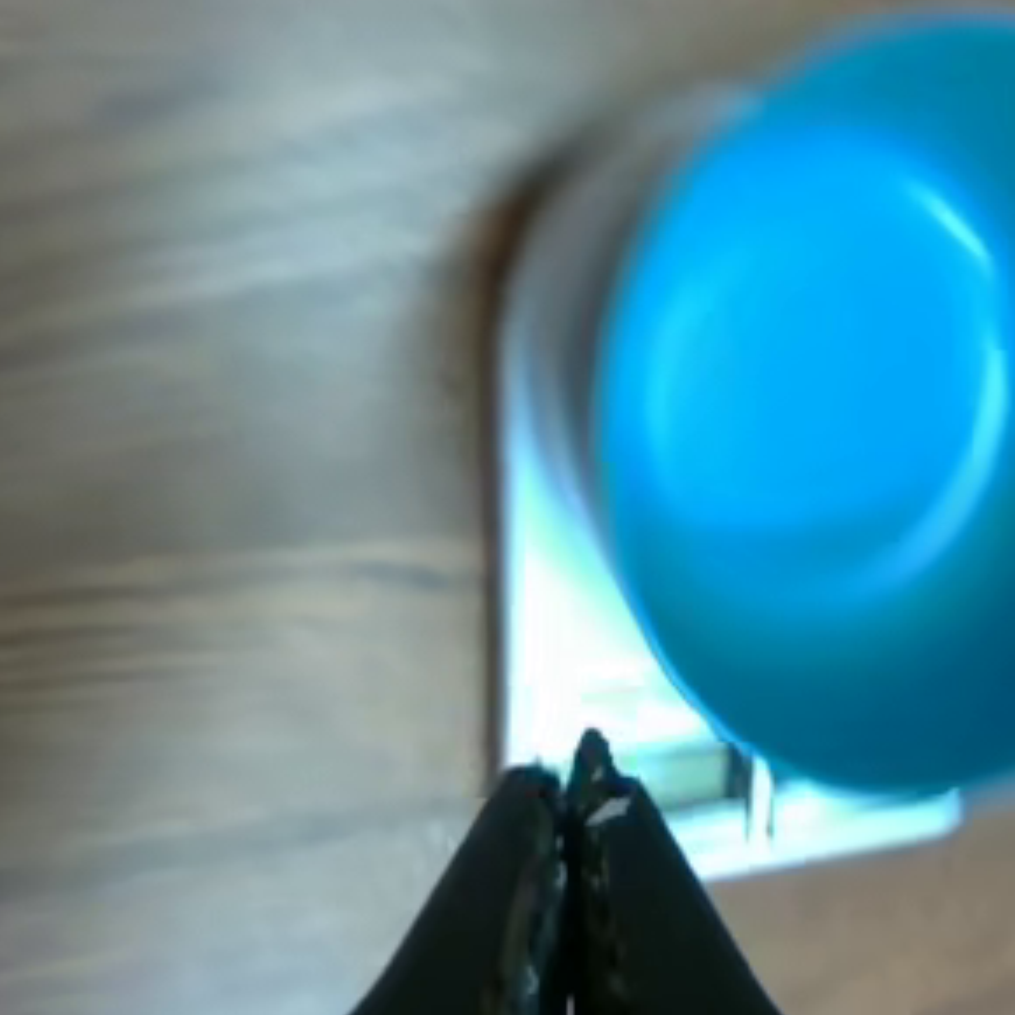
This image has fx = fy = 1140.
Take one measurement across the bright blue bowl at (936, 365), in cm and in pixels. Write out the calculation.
Real span: about 16.5 cm
Opposite edges: (934, 15), (934, 789)
Span in pixels = 789 - 15 = 774 px
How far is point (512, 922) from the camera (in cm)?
6.8
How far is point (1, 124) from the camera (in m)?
0.26
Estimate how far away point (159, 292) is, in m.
0.28
